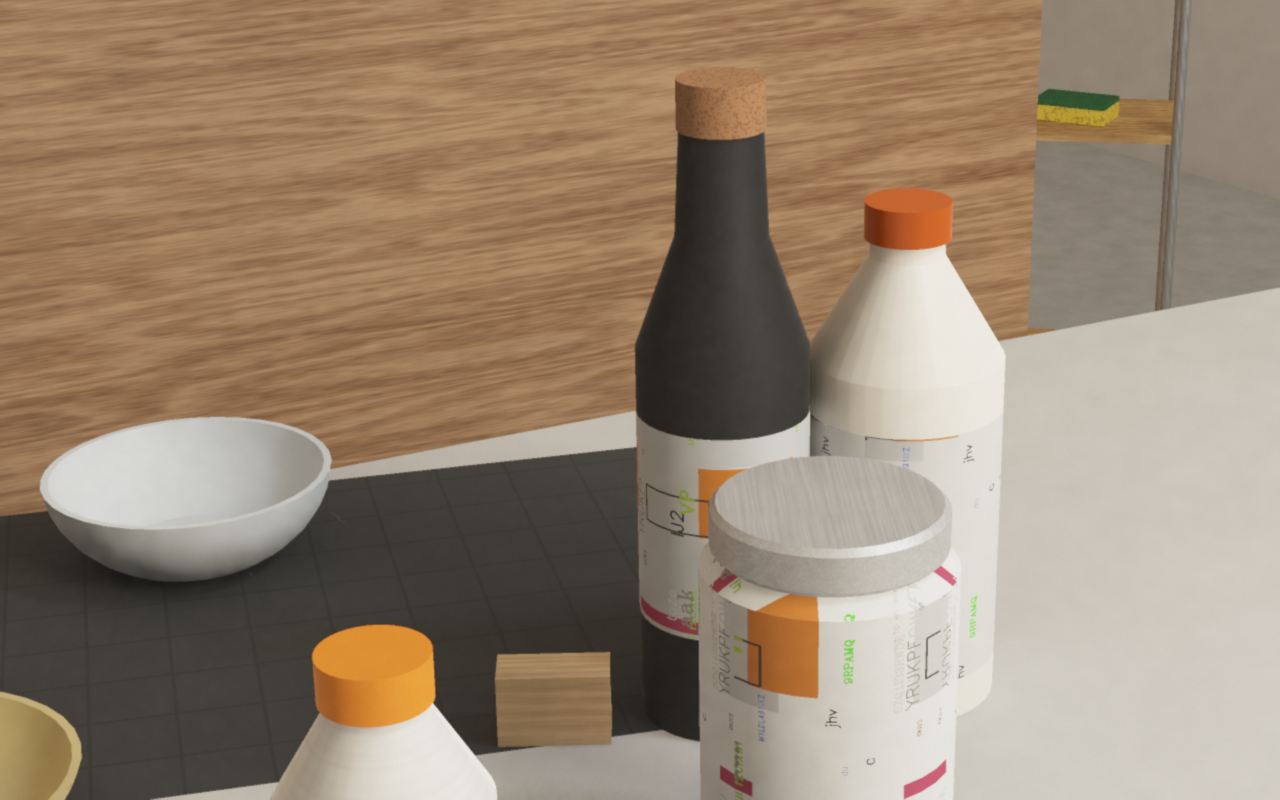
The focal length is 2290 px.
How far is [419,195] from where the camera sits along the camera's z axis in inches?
55.34

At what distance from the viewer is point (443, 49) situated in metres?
1.38

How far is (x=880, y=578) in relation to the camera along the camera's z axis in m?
0.64

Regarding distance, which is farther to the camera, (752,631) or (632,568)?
(632,568)

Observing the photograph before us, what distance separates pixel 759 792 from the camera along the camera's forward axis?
66.5cm

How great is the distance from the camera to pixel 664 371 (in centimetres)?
76.2

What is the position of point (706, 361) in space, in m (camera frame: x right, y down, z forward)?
(0.022, -0.013, 0.755)

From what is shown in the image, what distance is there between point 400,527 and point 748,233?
288 millimetres

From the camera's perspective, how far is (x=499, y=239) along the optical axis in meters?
1.44

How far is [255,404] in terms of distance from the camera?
140.3cm

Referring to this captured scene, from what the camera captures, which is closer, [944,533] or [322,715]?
[322,715]

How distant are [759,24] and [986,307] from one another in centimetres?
28.7

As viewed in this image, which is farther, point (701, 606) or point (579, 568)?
point (579, 568)

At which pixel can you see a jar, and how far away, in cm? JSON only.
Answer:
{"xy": [828, 634], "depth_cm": 63.9}

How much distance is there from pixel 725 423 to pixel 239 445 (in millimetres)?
313

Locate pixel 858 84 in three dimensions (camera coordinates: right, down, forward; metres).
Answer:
(0.145, -0.209, 1.516)

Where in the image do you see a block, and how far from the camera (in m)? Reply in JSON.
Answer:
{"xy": [553, 699], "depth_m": 0.799}

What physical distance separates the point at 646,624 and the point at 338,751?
9.96 inches

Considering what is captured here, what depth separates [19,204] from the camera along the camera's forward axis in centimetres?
130.1
